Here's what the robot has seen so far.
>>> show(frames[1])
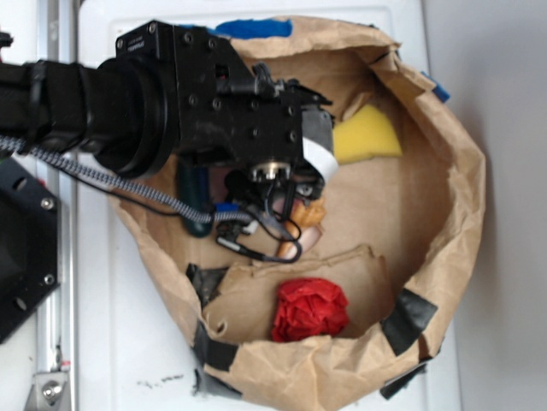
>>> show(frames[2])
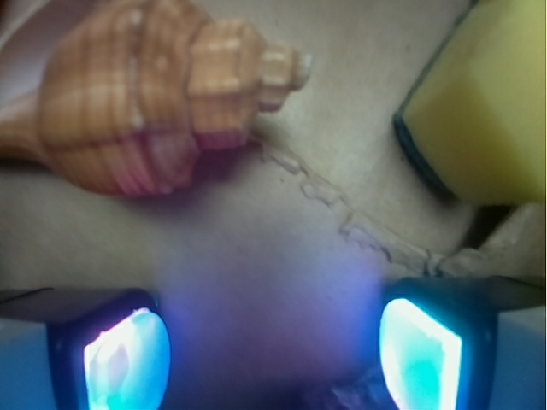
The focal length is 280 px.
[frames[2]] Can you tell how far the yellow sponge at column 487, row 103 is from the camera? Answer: 0.040 meters.
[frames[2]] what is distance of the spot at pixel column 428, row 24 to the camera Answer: 0.065 meters from the camera.
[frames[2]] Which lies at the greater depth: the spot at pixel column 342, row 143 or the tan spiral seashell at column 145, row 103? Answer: I think the spot at pixel column 342, row 143.
